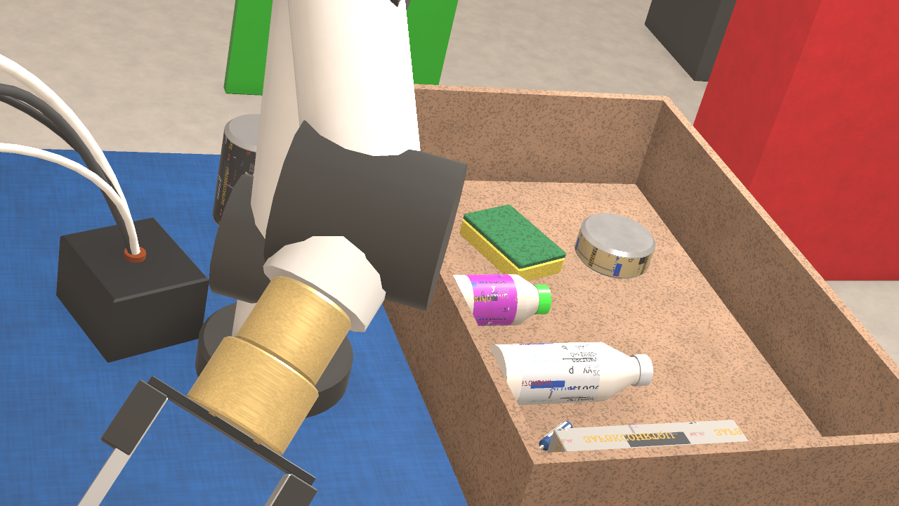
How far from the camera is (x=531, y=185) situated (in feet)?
5.315

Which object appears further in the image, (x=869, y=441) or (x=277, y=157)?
(x=869, y=441)

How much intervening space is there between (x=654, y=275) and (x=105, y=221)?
23.26 inches

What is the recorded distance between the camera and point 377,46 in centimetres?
91.7

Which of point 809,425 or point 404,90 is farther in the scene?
point 809,425

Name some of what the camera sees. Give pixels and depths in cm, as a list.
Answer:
- sponge (512,242): 145.2 cm

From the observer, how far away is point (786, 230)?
3.347 metres

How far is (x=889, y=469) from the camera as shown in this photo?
1.165 m

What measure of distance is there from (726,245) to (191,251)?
57.2cm

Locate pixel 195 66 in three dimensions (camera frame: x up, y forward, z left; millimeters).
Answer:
(511, 3743, 695)

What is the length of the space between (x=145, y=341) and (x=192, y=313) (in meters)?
0.049

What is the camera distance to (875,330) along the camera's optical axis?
334.9 cm

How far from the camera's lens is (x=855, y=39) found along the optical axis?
3062 millimetres

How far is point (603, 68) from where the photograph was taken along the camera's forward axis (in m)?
4.309

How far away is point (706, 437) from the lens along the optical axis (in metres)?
1.142

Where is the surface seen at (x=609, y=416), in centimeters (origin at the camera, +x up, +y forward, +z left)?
(-15.3, 128.4, -15.0)

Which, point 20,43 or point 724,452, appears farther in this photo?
point 20,43

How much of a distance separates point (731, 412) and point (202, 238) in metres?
0.556
